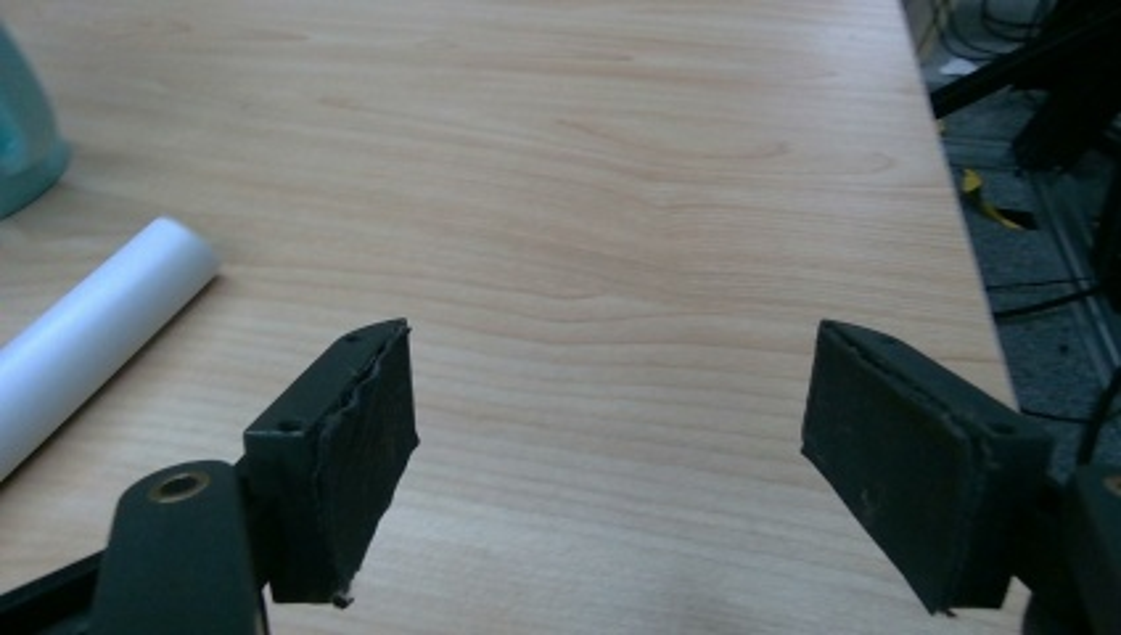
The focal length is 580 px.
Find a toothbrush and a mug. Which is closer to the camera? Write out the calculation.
Toothbrush: pixel (93, 334), depth: about 17.3 cm
Mug: pixel (30, 125), depth: about 20.9 cm
Comparison: 17.3 < 20.9
Closer: toothbrush
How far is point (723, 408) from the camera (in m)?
0.170
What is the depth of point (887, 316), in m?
0.188
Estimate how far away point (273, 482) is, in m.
0.065
